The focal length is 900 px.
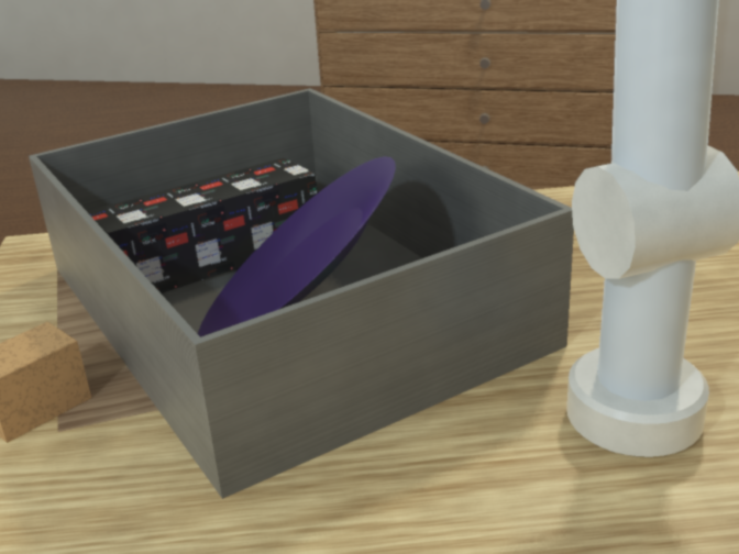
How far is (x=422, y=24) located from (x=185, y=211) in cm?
162.6

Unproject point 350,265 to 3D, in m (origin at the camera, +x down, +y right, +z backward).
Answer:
(-0.011, -0.018, -0.856)

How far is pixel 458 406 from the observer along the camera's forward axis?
662 mm

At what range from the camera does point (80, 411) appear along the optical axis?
68.0 centimetres

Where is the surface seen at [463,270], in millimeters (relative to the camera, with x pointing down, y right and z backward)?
(-4, 65, -626)

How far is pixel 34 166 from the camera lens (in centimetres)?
82.1

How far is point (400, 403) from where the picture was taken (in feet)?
2.112

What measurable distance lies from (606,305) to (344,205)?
10.74 inches

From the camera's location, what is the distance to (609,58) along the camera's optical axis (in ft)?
7.271

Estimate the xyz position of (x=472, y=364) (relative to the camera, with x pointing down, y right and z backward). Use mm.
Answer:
(65, 76, -669)

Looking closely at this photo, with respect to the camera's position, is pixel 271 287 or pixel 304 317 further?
pixel 271 287

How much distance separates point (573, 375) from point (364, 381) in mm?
146

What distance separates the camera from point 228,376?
0.552 meters

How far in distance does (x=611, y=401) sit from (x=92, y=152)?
536 mm

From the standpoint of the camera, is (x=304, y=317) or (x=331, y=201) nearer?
(x=304, y=317)

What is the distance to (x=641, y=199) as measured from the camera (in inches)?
20.58

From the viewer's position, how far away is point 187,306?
2.642 ft

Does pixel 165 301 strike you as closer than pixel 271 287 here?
Yes

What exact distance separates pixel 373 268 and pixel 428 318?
0.749ft

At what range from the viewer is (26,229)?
8.024 feet

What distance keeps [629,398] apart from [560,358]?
110 millimetres
